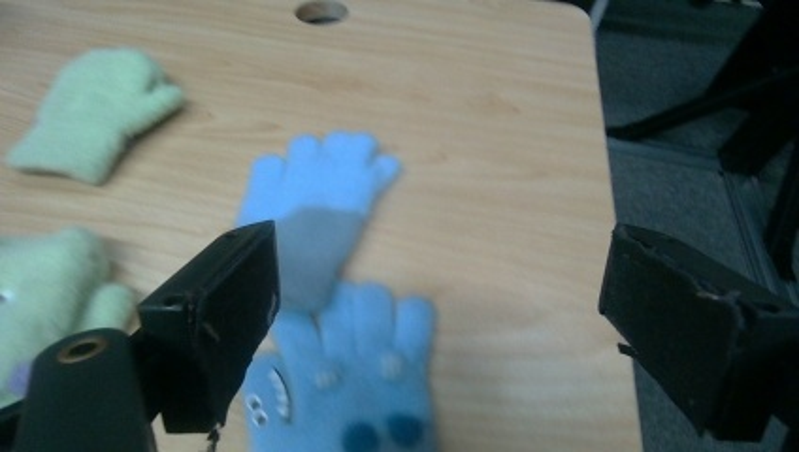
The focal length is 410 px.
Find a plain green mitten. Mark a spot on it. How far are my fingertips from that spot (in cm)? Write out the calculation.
Where the fingertips would meet: at (431, 249), depth ≈ 11.2 cm
Plain green mitten: at (112, 96), depth ≈ 26.7 cm
Forward = object depth - fingertip depth = 26.7 - 11.2 = 15.5 cm
Right of the fingertips ≈ -19.7 cm
Down from the fingertips ≈ -9.1 cm
Distance = √(forward² + right² + down²) = √(15.5² + (-19.7)² + (-9.1)²) = 26.7 cm
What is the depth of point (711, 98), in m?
1.063
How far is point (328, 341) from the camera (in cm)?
18.4
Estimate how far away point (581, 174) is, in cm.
26.6
